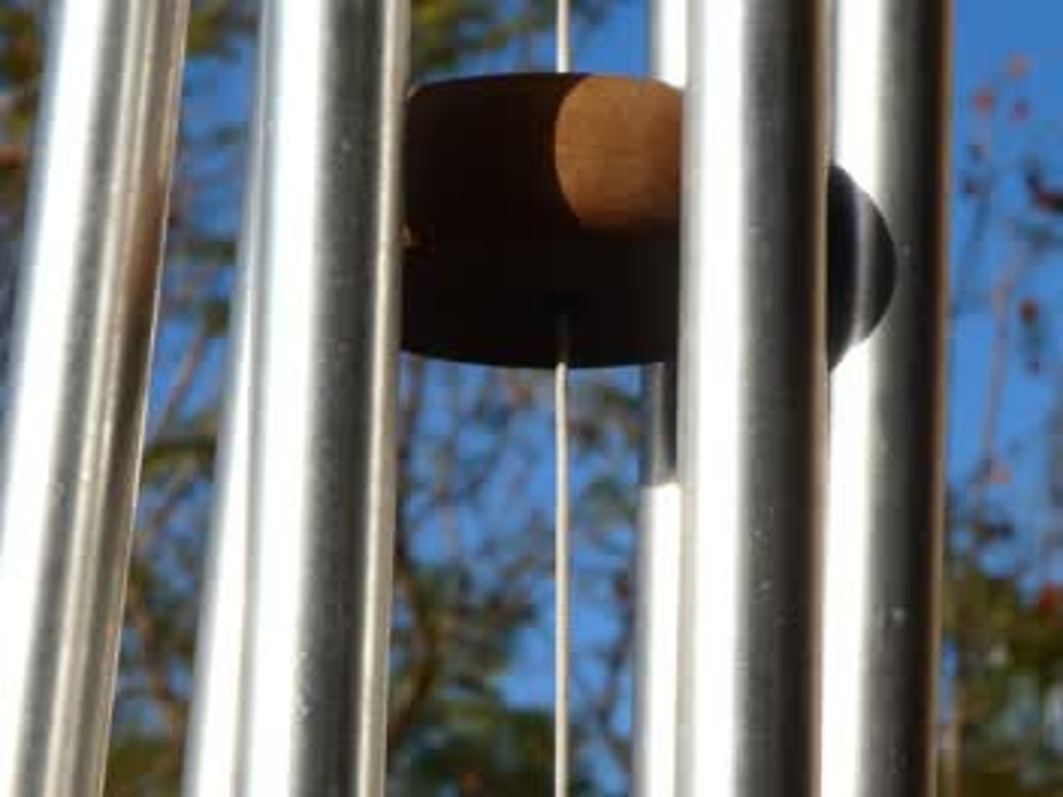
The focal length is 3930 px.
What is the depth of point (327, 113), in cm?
62.7
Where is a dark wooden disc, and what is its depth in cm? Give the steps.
Position in the image: (542, 218)
Endpoints: (499, 363), (584, 76)
Size in the image = √((584 − 499)² + (363 − 76)²) = 299 px
Physical size ≈ 5.0 cm
Depth = focal length × physical size / size in the image = 3930 × 5.0 / 299 = 65.7 cm
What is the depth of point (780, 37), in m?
0.633
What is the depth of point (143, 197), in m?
0.664
